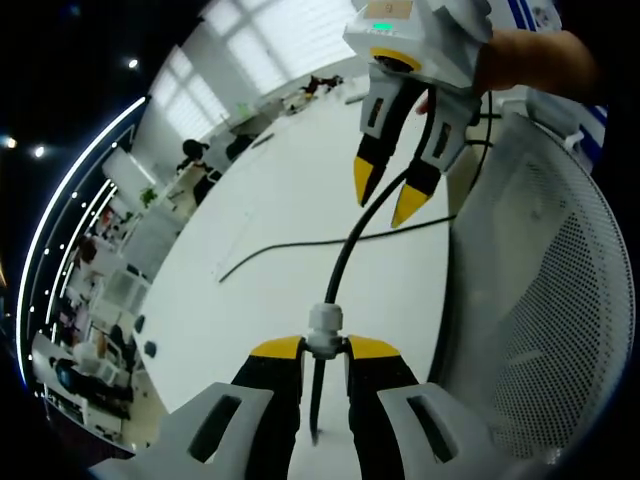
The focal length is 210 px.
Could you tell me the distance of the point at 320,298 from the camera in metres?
0.368

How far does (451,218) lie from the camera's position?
1.119 feet

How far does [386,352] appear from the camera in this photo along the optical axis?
0.272 ft

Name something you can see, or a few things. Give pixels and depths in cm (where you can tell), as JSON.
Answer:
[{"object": "gland", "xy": [325, 326], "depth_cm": 11.1}, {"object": "table", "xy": [271, 170], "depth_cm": 81.0}, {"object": "cable", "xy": [345, 251]}]

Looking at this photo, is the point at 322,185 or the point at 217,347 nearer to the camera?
the point at 217,347

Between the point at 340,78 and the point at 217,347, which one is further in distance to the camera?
the point at 340,78

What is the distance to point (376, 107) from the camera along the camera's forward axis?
0.449 feet

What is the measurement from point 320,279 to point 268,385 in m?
0.335

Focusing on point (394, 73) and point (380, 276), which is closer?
point (394, 73)

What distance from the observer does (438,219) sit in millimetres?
349

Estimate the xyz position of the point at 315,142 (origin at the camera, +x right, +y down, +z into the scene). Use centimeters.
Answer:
(-3.0, -39.9, 79.1)

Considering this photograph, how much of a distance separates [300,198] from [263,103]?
2.322 metres

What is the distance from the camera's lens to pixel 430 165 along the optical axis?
0.419 ft

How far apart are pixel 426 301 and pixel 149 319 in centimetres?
99.2

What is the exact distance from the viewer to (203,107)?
2.325 m

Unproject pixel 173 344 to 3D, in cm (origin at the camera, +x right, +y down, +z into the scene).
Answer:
(-46.0, 31.8, 47.3)

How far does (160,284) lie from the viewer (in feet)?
2.441

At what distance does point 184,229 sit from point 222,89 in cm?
231.4
